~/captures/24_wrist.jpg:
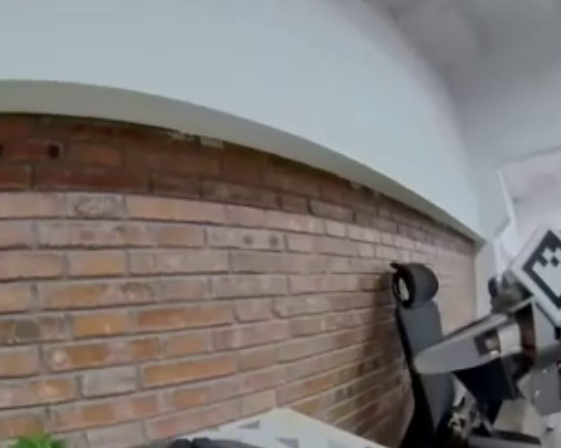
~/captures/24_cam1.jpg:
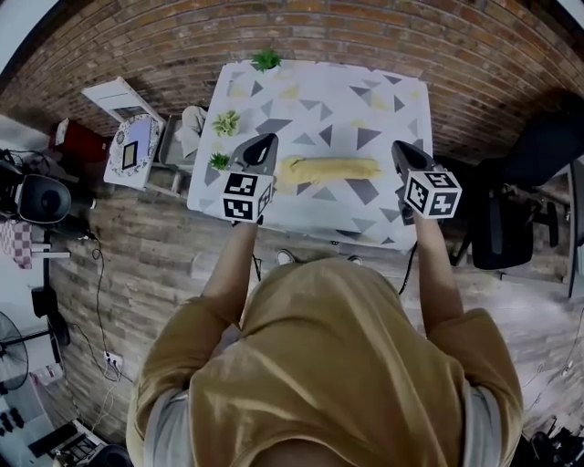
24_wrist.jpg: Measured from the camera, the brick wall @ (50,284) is 36.3 cm away.
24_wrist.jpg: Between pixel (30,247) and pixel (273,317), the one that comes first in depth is pixel (30,247).
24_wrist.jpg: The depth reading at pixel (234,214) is 68.9 cm.
